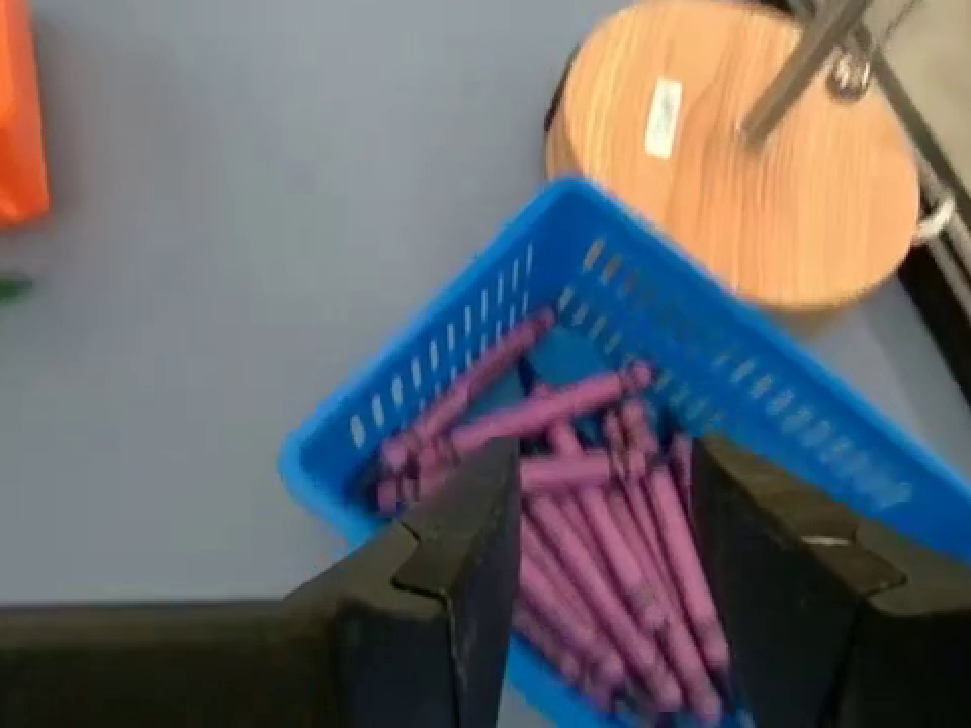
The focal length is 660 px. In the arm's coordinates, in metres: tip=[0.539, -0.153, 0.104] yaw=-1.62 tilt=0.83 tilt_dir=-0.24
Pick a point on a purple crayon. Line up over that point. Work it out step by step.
Purple crayon: pixel (512, 346)
Going straight down, the gripper lands at: (509, 564)
Gap right in the picture ≈ -0.003 m
Gap up in the picture ≈ 0.063 m
Picture right, in the arm's axes = (cos(yaw), sin(yaw)) = (cos(-1.62), sin(-1.62)) = (-0.049, -0.999)
Picture up, in the arm's axes = (-sin(yaw), cos(yaw)) = (0.999, -0.049)
Move = gap right × picture right + gap up × picture up = -0.003 × (-0.049, -0.999) + 0.063 × (0.999, -0.049) = (0.063, 0.000) m
Goal = tip + move = (0.539, -0.153) + (0.063, 0.000) = (0.602, -0.153) m
Length of the move = √(0.063² + 0.000²) = 0.063 m
Lined up to begin with (within 0.02 m)? 0.063 ≥ 0.02, so no
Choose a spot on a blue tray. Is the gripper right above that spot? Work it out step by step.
Blue tray: pixel (575, 259)
Going straight down, the gripper lands at: (509, 564)
Gap right in the picture ≈ 0.013 m
Gap up in the picture ≈ 0.086 m
Picture right, in the arm's axes = (cos(yaw), sin(yaw)) = (cos(-1.62), sin(-1.62)) = (-0.049, -0.999)
Picture up, in the arm's axes = (-sin(yaw), cos(yaw)) = (0.999, -0.049)
Move = gap right × picture right + gap up × picture up = 0.013 × (-0.049, -0.999) + 0.086 × (0.999, -0.049) = (0.085, -0.017) m
Goal = tip + move = (0.539, -0.153) + (0.085, -0.017) = (0.624, -0.170) m
Length of the move = √(0.085² + (-0.017)²) = 0.087 m
Lined up (within 0.02 m)? 0.087 ≥ 0.02, so no
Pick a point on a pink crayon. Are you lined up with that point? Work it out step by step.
Pink crayon: pixel (674, 528)
Going straight down, the gripper lands at: (509, 564)
Gap right in the picture ≈ 0.048 m
Gap up in the picture ≈ 0.009 m
Picture right, in the arm's axes = (cos(yaw), sin(yaw)) = (cos(-1.62), sin(-1.62)) = (-0.049, -0.999)
Picture up, in the arm's axes = (-sin(yaw), cos(yaw)) = (0.999, -0.049)
Move = gap right × picture right + gap up × picture up = 0.048 × (-0.049, -0.999) + 0.009 × (0.999, -0.049) = (0.007, -0.048) m
Goal = tip + move = (0.539, -0.153) + (0.007, -0.048) = (0.546, -0.201) m
Length of the move = √(0.007² + (-0.048)²) = 0.049 m
Lined up (within 0.02 m)? 0.049 ≥ 0.02, so no
